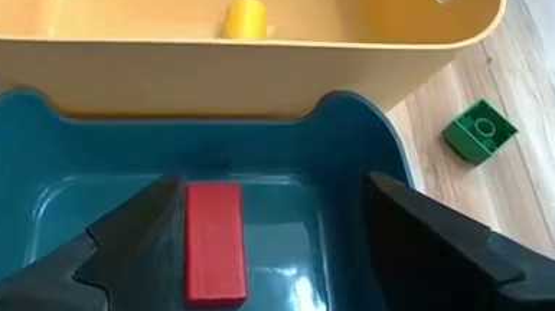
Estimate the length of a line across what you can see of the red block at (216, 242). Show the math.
Actual size ≈ 6.5 cm
Opposite edges: (216, 182), (216, 308)
Size in pixels = 308 - 182 = 126 px
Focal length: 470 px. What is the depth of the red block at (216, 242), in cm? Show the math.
Depth = focal length * actual size / size in pixels = 470 * 6.5 / 126 = 24.2 cm
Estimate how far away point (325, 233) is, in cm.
27.6
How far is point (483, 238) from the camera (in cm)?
7.2
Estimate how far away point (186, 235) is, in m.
0.241
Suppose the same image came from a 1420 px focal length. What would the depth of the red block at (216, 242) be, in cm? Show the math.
Depth = focal length * actual size / size in pixels = 1420 * 6.5 / 126 = 73.3 cm
